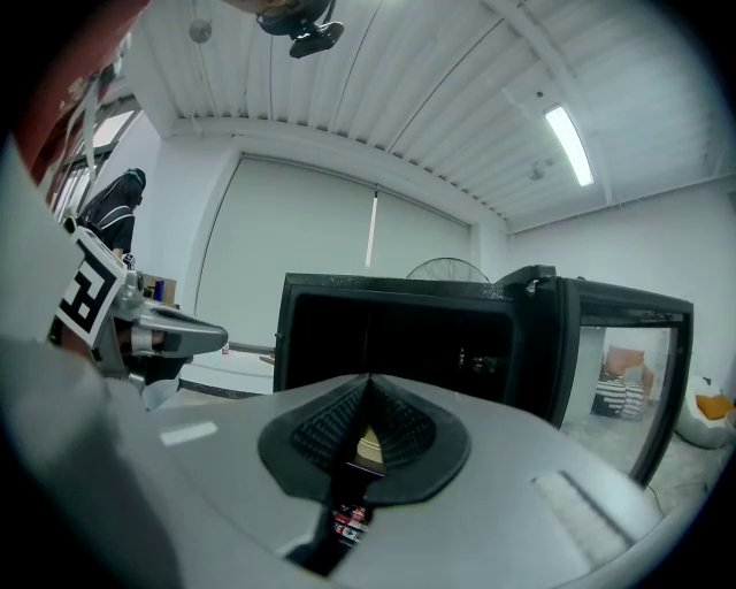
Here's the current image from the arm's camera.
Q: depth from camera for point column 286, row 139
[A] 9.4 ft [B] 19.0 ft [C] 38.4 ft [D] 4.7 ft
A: D
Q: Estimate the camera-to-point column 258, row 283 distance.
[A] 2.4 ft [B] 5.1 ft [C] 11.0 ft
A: B
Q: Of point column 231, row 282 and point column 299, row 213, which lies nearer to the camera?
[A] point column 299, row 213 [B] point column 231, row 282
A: B
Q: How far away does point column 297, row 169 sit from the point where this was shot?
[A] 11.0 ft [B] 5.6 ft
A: B
